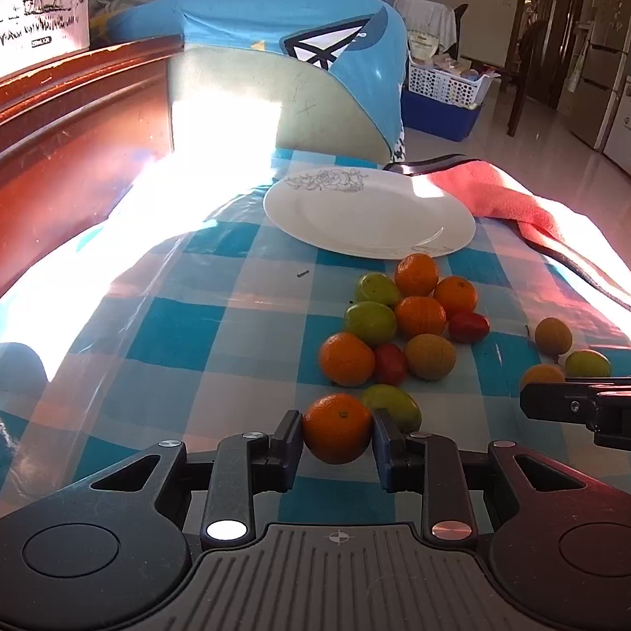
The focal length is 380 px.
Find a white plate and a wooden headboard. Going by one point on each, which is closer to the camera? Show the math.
White plate: at (369, 213), depth: about 37.0 cm
Wooden headboard: at (32, 160), depth: about 21.6 cm
Depths: 21.6 < 37.0
Closer to the camera: wooden headboard
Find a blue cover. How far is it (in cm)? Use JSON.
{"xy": [349, 35], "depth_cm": 36.8}
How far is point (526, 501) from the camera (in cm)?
6.5
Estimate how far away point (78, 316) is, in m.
0.24
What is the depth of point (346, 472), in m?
0.18
